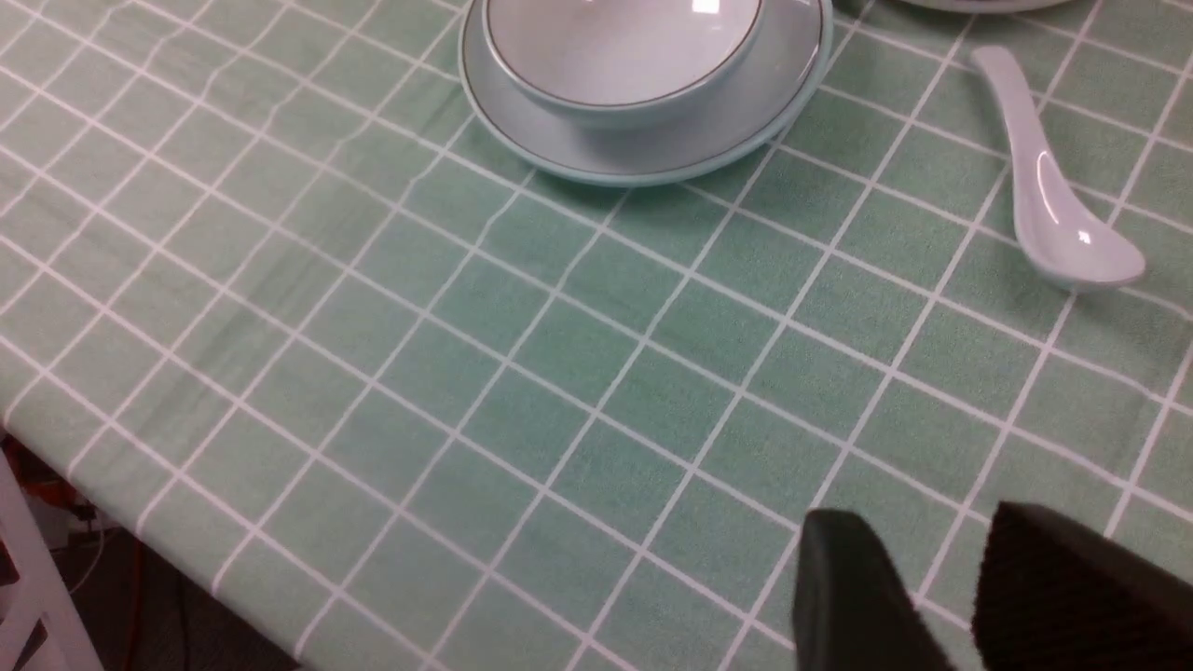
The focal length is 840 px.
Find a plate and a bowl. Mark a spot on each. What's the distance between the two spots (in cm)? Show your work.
Plate: at (656, 155), depth ≈ 39.2 cm
Bowl: at (619, 61), depth ≈ 42.4 cm
Gap in the image plane ≈ 5.6 cm
Depth gap = 42.4 - 39.2 = 3.2 cm
Distance = √(gap in the image plane² + depth gap²) = √(5.6² + 3.2²) = 6.4 cm
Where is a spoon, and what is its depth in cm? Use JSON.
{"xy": [1087, 259], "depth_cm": 34.2}
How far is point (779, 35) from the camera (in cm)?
41.2
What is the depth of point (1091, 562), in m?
0.09
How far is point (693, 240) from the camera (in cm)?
39.1
